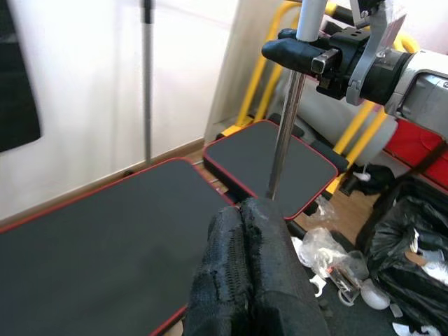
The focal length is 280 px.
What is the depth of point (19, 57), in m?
0.580
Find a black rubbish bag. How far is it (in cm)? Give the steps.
Pixel: (402, 213)
Endpoints: (402, 183), (402, 309)
Size in pixels = 309 - 183 = 126 px
Physical size: about 46.8 cm
Depth = focal length * physical size / size in pixels = 280 * 46.8 / 126 = 104.0 cm
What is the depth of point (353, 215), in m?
1.338
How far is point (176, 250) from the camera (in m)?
0.486
